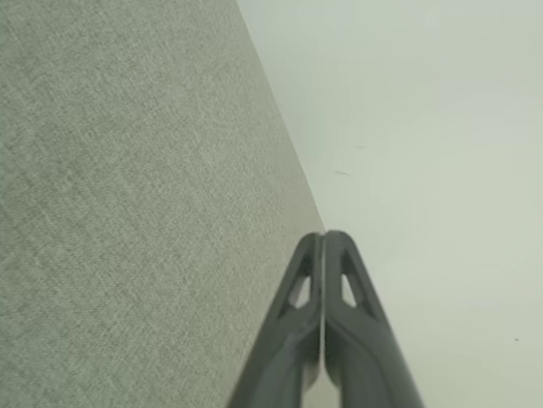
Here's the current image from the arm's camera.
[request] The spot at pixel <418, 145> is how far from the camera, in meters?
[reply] Roughly 0.597 m from the viewpoint.
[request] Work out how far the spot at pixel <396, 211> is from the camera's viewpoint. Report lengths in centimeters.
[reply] Approximately 65.1 cm.
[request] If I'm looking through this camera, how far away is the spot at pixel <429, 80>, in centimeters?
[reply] It's 55.5 cm away.
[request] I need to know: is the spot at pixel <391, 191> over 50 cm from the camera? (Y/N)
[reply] Y
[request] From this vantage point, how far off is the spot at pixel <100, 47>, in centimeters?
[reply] Around 23.3 cm.
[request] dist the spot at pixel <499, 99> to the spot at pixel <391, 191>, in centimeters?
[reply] It comes to 17.9 cm.
